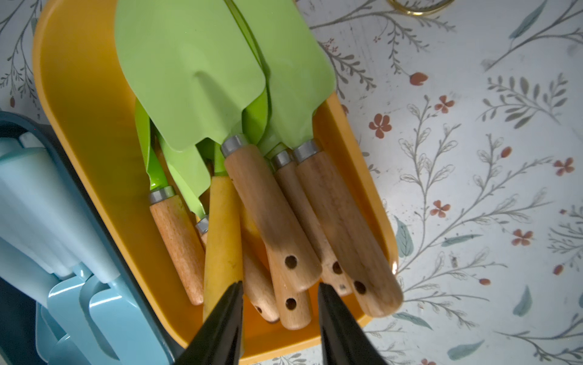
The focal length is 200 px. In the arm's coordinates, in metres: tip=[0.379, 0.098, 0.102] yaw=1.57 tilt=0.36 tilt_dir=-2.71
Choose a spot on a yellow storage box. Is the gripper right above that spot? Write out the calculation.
Yellow storage box: pixel (88, 132)
Going straight down, the gripper lands at: (287, 278)
Gap right in the image ~ -0.146 m
Gap up in the image ~ 0.073 m
Image right, in the arm's axes = (cos(yaw), sin(yaw)) = (cos(1.57), sin(1.57)) = (0.001, 1.000)
Image up, in the arm's axes = (-sin(yaw), cos(yaw)) = (-1.000, 0.001)
Move = gap right * image right + gap up * image up = -0.146 * (0.001, 1.000) + 0.073 * (-1.000, 0.001) = (-0.073, -0.146) m
Target = tip + move = (0.379, 0.098) + (-0.073, -0.146) = (0.306, -0.048) m
Length of the move = sqrt((-0.073)**2 + (-0.146)**2) = 0.163 m
Lined up (within 0.02 m)? 0.163 >= 0.02, so no
